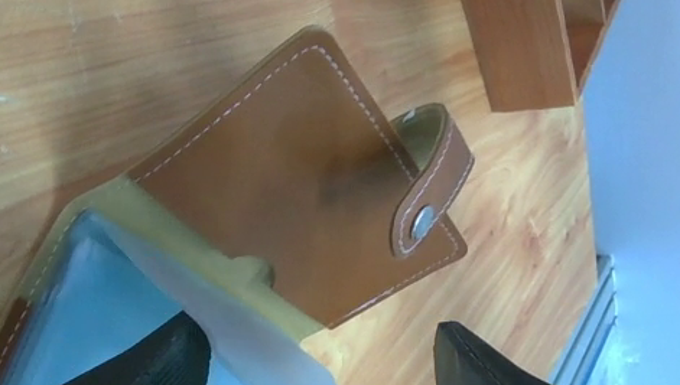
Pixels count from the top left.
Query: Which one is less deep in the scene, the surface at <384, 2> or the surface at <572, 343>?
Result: The surface at <384, 2>.
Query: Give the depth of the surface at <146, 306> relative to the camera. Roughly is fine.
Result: 6 in.
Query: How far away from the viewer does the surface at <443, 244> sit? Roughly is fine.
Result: 8 in.
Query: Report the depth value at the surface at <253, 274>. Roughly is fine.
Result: 7 in.
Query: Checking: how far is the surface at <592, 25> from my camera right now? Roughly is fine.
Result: 16 in.
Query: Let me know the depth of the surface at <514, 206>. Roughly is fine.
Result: 16 in.
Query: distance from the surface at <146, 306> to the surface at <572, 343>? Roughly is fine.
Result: 18 in.
